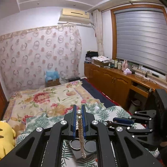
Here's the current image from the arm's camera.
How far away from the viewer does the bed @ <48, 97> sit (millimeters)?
Its depth is about 1063 mm.
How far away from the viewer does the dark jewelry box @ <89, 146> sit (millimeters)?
The depth is 261 mm.
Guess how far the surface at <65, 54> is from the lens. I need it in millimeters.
Roughly 1952 mm from the viewpoint.
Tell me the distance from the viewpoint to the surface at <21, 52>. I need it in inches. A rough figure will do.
Looks like 53 in.
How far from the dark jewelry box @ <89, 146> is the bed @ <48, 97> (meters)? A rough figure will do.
Somewhere around 0.97 m.
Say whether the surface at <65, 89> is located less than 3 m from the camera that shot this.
Yep.
